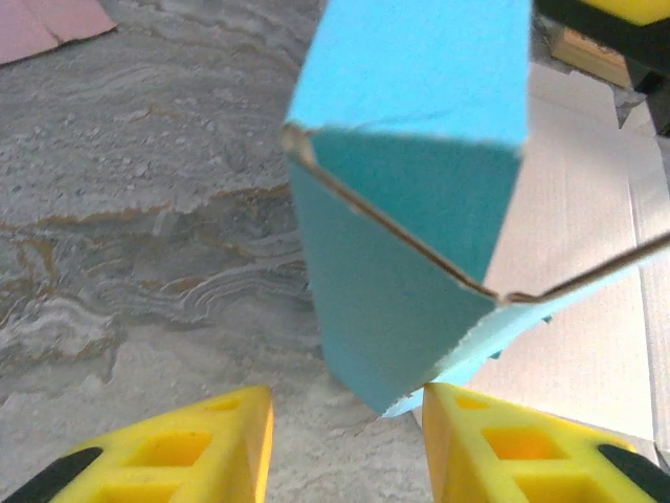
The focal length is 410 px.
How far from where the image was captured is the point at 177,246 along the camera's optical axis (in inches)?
6.62

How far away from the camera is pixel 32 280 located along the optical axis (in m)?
0.150

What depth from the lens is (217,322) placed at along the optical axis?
0.527ft

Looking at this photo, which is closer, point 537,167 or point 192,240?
point 192,240

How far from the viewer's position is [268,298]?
0.169 meters

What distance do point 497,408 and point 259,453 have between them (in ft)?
0.154

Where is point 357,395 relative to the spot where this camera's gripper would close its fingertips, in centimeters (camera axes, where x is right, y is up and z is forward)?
(0.5, -2.0, 6.6)

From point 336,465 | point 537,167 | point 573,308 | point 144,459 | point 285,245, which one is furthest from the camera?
point 537,167

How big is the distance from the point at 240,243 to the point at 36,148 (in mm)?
93

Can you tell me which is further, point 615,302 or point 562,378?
point 615,302

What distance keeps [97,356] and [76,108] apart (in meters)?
0.111

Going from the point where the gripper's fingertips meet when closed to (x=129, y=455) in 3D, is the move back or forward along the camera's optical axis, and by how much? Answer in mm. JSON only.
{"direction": "back", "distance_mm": 31}

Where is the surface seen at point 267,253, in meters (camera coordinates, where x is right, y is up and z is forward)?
(-0.031, 0.000, 0.176)

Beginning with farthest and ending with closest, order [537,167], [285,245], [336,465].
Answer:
[537,167], [285,245], [336,465]

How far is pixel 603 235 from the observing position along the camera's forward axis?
227 mm

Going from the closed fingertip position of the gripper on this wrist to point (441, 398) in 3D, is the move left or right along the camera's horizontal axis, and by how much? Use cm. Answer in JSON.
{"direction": "right", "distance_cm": 1.8}

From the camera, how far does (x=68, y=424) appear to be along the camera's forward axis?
0.447 ft

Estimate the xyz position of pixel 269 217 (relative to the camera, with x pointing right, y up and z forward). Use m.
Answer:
(-0.031, 0.015, 0.183)

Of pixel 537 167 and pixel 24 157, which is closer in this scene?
pixel 24 157

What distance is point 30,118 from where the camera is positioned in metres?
0.174

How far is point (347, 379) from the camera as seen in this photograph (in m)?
0.151

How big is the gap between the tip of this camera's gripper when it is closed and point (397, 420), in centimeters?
8.0

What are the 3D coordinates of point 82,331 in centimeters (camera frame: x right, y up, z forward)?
(-9.4, -2.9, 14.8)

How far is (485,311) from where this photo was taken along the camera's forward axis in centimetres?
6.0

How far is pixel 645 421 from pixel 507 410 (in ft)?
0.549

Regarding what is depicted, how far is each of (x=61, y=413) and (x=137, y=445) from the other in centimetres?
9.8

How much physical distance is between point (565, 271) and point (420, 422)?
0.370ft
